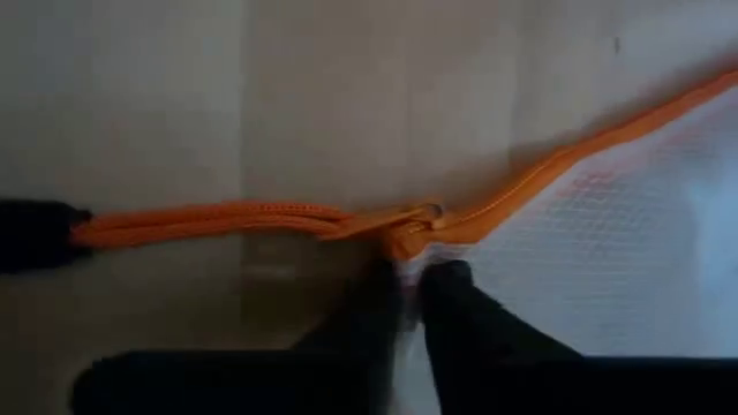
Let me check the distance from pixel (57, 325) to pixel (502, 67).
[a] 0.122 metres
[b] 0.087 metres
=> [a] 0.122 metres
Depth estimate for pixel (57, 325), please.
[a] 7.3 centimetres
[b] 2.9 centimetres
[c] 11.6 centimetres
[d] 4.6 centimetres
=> [a] 7.3 centimetres
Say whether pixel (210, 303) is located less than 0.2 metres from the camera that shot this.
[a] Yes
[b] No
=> [a] Yes
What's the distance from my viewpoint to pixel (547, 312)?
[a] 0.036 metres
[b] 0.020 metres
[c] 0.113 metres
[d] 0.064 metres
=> [c] 0.113 metres
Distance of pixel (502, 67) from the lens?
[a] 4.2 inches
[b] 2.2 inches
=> [a] 4.2 inches
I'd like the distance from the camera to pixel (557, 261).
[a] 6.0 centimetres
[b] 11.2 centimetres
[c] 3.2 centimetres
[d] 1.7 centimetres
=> [b] 11.2 centimetres
